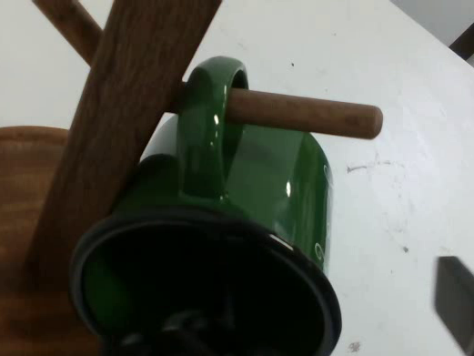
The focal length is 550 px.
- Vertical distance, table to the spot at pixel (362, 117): 16.9 cm.
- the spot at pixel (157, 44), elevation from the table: 16.1 cm.
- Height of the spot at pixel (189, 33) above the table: 16.9 cm.
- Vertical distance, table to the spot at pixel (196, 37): 16.8 cm.
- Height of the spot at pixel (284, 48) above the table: 0.0 cm.
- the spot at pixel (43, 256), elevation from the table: 3.9 cm.
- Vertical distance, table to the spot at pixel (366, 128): 16.8 cm.
